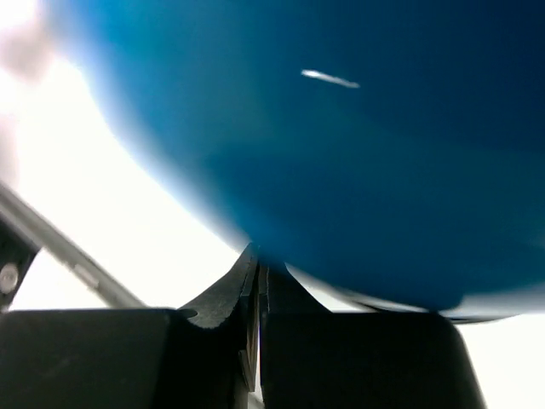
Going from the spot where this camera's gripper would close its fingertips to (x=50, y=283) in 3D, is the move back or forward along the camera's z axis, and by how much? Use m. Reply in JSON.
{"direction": "forward", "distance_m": 0.193}

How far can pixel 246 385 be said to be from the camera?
7.1cm

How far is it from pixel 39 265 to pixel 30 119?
179 millimetres

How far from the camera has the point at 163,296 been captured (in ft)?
0.949

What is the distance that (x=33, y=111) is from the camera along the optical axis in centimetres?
40.0

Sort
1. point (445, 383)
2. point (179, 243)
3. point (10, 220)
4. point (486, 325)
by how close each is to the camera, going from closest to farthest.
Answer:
point (445, 383) < point (486, 325) < point (179, 243) < point (10, 220)

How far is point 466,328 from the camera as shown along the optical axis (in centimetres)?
20.5

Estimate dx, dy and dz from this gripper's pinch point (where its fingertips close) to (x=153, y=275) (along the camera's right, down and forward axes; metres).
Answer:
(-0.101, 0.041, 0.147)

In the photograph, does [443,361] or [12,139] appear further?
[12,139]

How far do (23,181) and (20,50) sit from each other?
0.183 metres

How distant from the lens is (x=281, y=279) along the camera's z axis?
0.330ft

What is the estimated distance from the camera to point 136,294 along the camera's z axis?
0.300 metres

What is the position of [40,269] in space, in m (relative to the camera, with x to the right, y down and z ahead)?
(-0.246, 0.066, 0.350)

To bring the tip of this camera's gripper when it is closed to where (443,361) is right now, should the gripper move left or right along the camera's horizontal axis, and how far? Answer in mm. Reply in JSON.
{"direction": "right", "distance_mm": 21}

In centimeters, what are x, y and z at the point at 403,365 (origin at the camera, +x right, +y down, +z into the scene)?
(1.2, 1.4, 3.0)

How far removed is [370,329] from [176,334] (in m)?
0.020

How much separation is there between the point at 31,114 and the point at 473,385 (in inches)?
19.64

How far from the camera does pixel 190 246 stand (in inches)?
11.28

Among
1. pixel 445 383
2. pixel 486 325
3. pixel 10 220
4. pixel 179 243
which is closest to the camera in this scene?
pixel 445 383

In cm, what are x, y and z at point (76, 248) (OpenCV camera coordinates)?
(-20.0, 4.2, 33.8)

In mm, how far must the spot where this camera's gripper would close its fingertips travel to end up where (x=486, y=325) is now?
152

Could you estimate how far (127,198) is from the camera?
0.322 metres

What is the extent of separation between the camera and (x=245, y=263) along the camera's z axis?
4.54 inches

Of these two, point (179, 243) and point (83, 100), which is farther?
point (83, 100)

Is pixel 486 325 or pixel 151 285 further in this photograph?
pixel 151 285

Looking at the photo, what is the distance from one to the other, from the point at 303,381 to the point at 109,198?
1.131 ft

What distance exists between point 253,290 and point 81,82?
15.22 inches
